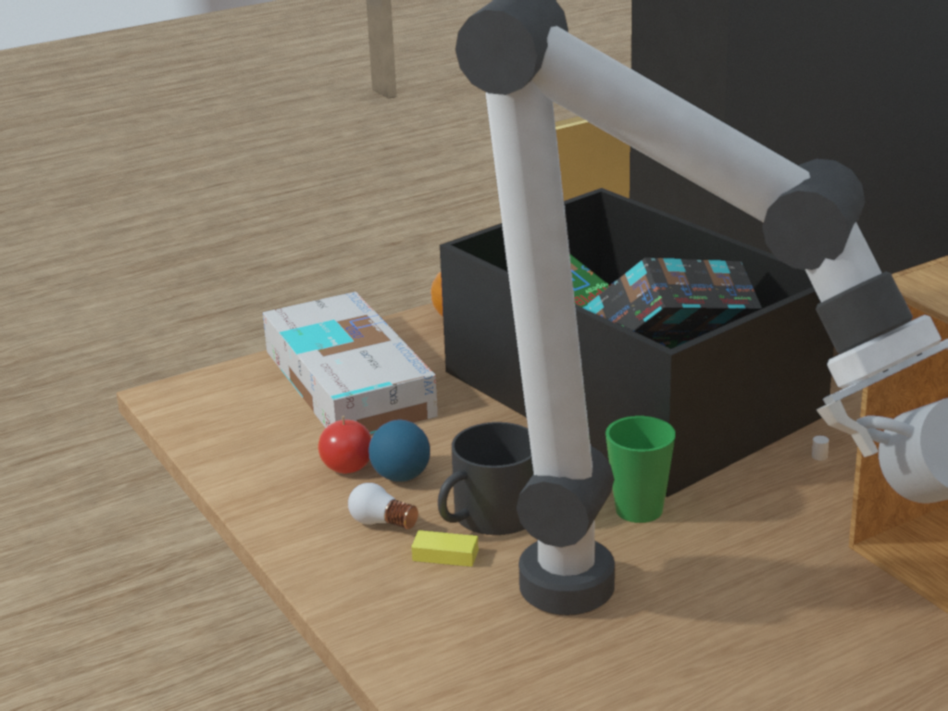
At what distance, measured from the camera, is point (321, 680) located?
8.415 feet

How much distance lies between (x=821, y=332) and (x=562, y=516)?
1.505 ft

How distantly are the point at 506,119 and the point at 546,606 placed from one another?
473 millimetres

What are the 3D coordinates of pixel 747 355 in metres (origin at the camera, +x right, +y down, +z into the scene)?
(0.289, 0.000, 1.674)

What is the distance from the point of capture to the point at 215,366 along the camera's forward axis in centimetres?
197.0

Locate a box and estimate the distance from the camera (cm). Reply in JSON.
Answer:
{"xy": [350, 363], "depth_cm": 184.4}

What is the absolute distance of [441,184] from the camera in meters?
4.485

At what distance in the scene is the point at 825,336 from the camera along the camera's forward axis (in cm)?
175.3

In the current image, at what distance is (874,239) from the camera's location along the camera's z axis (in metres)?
2.057

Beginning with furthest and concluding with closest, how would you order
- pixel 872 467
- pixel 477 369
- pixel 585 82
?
1. pixel 477 369
2. pixel 872 467
3. pixel 585 82

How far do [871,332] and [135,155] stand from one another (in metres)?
3.789

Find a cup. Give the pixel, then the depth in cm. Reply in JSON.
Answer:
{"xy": [640, 466], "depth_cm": 158.7}

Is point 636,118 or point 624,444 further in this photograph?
point 624,444

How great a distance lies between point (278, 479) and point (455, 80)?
3.757 meters

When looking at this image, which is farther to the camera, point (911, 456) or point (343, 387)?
point (343, 387)

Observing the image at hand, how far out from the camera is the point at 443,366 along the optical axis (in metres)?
1.949

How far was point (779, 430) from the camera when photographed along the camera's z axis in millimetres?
1760

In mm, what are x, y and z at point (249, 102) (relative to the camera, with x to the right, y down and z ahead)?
(-737, -832, 5196)

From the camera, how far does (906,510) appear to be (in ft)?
5.237
